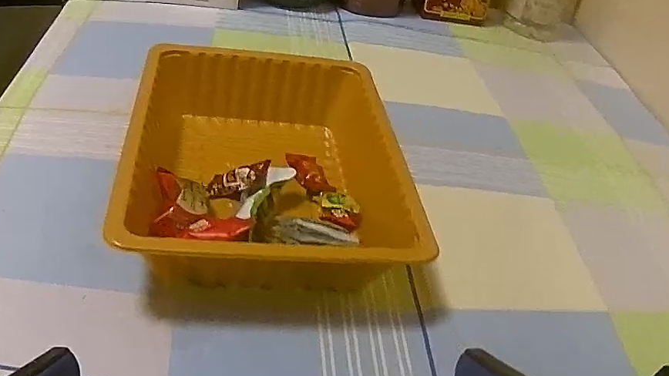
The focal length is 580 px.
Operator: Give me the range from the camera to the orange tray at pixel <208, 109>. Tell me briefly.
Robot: Depth: 0.561 m.
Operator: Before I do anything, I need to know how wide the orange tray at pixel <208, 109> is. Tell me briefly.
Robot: 0.216 m or so.
